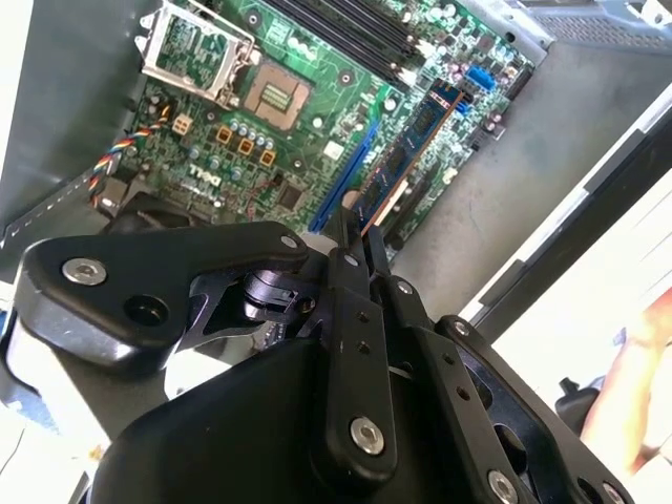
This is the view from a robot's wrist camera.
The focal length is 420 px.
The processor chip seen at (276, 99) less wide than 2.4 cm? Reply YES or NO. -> NO
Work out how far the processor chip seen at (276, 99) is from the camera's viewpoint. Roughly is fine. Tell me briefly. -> Close to 31 cm.
